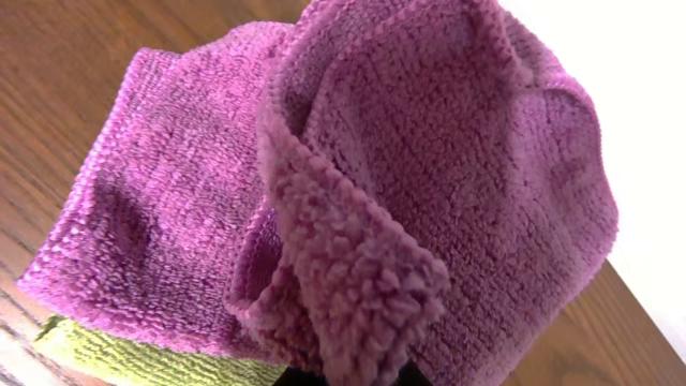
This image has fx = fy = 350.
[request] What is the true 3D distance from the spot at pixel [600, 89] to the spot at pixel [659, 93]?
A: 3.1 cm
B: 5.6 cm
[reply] A: 3.1 cm
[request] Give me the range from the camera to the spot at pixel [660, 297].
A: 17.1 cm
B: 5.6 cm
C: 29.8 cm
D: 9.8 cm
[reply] C: 29.8 cm
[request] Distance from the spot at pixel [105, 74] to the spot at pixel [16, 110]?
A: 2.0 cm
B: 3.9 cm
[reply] B: 3.9 cm
